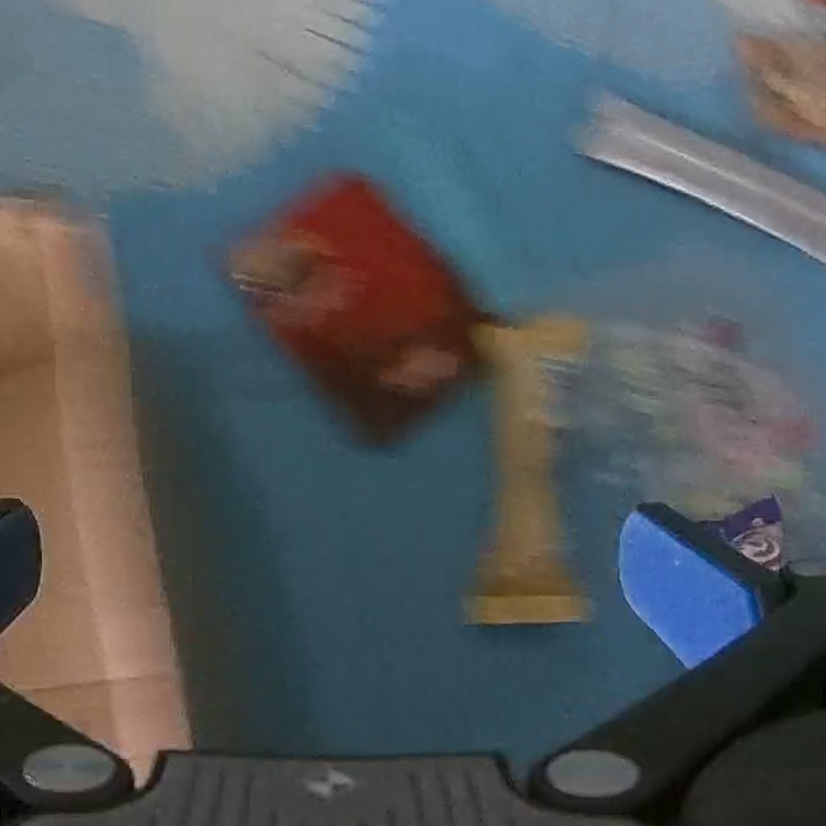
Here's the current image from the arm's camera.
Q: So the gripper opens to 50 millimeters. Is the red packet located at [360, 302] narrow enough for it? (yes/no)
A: no
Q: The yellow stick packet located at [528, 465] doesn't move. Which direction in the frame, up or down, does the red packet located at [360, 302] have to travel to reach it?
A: down
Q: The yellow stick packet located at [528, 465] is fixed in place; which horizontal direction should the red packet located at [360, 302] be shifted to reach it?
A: right
